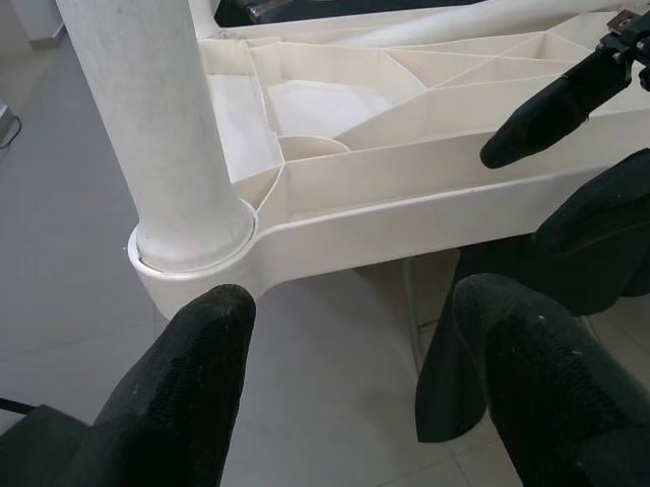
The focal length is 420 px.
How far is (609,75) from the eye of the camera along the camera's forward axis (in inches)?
7.93

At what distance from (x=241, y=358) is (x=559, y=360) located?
0.195 feet

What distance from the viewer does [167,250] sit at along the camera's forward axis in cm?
18.8

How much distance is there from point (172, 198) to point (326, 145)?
118mm

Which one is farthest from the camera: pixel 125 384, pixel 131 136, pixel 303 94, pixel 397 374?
pixel 397 374

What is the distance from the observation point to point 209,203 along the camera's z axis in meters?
0.18

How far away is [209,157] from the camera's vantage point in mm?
175

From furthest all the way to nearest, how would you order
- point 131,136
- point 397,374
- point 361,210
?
1. point 397,374
2. point 361,210
3. point 131,136

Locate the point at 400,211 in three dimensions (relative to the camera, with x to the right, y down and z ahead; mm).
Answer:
(37, -17, 225)

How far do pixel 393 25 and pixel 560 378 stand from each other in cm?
47.7

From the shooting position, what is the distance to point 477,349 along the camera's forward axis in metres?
0.09

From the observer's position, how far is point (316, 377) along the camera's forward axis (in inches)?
36.70

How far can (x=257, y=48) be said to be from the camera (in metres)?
0.42

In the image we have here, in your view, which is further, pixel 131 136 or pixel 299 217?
pixel 299 217

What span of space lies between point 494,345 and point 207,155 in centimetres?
13.8

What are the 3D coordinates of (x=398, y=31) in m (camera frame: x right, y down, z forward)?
(0.073, -0.231, 0.451)

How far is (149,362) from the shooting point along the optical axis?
6.7 cm

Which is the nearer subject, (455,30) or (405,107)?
(405,107)

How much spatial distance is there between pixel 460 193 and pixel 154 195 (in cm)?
15.7

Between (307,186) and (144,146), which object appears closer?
(144,146)

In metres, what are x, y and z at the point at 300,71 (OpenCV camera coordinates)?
(-0.033, -0.177, 0.425)

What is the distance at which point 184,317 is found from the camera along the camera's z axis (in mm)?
80

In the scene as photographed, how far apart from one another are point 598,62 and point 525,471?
0.21m
